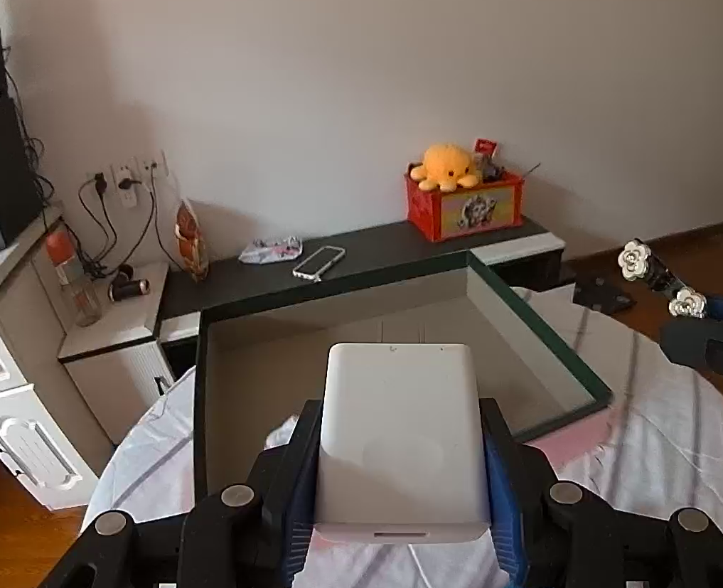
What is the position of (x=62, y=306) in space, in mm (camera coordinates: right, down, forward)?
(-810, 30, 986)

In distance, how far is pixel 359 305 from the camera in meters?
0.439

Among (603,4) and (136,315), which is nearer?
(136,315)

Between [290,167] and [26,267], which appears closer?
[26,267]

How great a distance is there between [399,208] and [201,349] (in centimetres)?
115.2

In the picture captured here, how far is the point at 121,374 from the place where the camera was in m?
1.001

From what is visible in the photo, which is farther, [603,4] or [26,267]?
[603,4]

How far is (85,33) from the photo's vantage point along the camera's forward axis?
88.2cm

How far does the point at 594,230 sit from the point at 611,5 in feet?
3.251

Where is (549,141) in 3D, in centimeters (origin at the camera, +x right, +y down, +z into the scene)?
(68.9, -56.9, 145.0)

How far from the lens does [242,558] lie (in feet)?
0.216

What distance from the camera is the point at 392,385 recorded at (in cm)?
10.5

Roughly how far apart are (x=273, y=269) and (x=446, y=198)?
533 mm

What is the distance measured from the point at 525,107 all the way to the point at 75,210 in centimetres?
151.3

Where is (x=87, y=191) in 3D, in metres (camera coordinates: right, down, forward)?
(-0.824, -0.303, 1.099)

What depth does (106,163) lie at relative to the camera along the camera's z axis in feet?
3.570

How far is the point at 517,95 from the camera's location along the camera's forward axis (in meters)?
1.331

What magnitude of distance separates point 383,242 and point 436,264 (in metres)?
0.889

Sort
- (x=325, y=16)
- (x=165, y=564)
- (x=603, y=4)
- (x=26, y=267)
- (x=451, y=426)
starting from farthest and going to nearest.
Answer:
(x=603, y=4), (x=325, y=16), (x=26, y=267), (x=451, y=426), (x=165, y=564)

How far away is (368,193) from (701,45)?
1824 mm

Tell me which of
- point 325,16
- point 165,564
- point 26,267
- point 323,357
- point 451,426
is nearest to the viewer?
point 165,564

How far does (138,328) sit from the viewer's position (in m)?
0.990

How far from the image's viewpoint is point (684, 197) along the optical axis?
179.8cm
